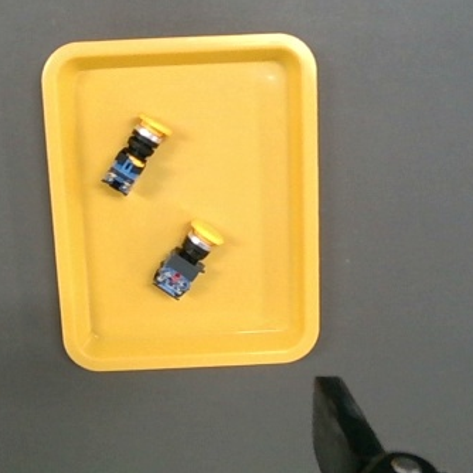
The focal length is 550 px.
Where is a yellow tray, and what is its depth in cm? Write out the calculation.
Pixel: (235, 169)
Endpoints: (177, 39), (191, 366)
Apparent size = √((191 − 177)² + (366 − 39)²) = 327 px
Physical size ≈ 33.2 cm
Depth = focal length × physical size / apparent size = 550 × 33.2 / 327 = 55.8 cm
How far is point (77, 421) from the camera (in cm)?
60.7
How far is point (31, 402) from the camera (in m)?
0.603
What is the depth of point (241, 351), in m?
0.568
